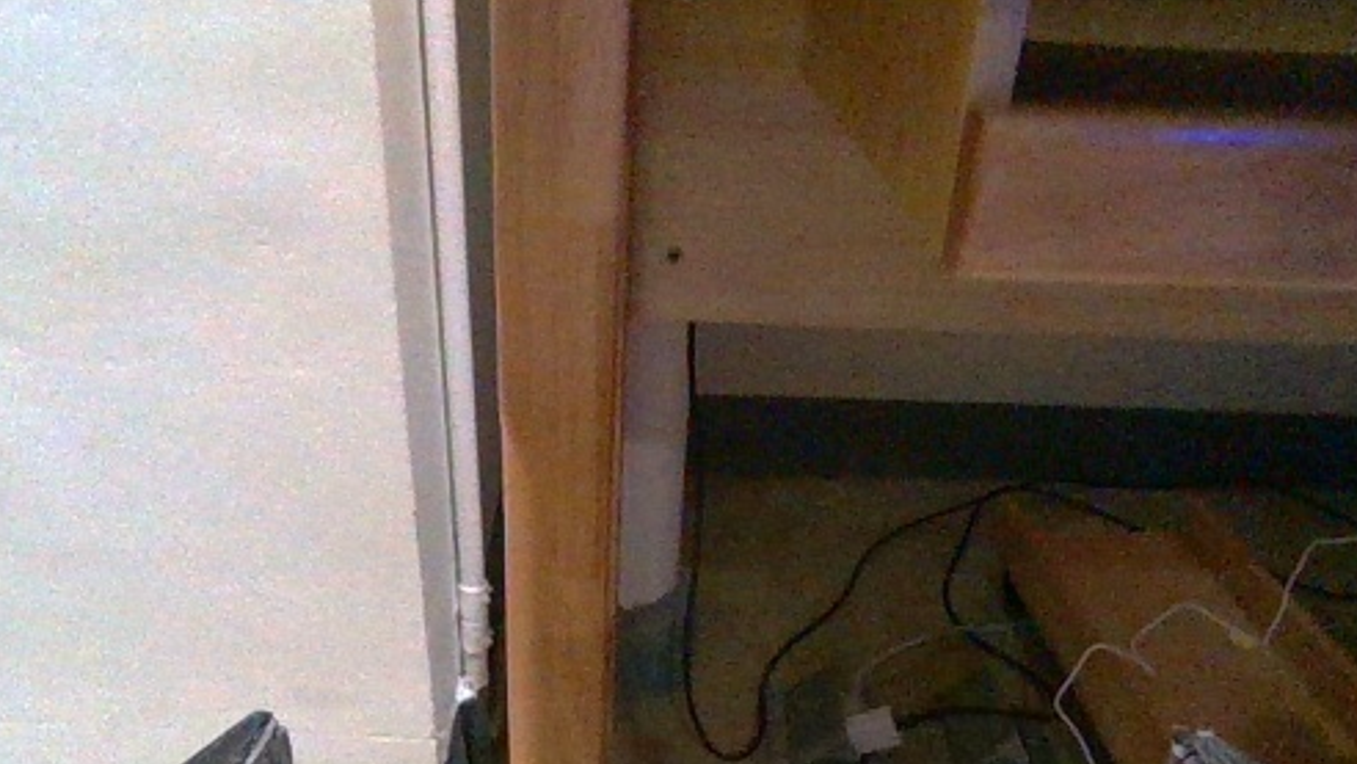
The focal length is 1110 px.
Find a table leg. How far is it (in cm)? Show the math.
Location: (566, 547)
Edges: (505, 561), (615, 560)
Span in the image = sqrt((615 - 505)^2 + (561 - 560)^2) = 110 px
Real span: about 4.0 cm
Depth = focal length * real span / span in the image = 1110 * 4.0 / 110 = 40.4 cm
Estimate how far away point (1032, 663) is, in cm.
120.3
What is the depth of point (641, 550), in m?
1.031
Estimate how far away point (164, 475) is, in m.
0.723
